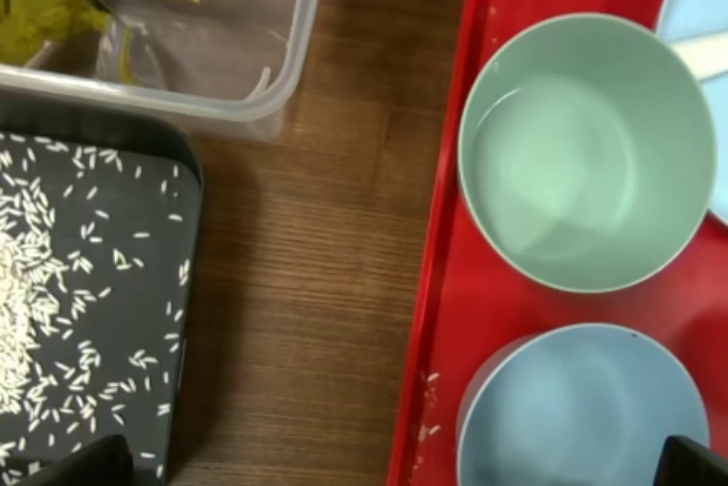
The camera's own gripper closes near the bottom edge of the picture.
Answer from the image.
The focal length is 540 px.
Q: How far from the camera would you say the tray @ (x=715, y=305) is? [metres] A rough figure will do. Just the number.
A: 0.29
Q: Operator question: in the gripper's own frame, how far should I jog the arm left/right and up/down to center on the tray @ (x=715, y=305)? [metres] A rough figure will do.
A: 0.17 right and 0.07 down
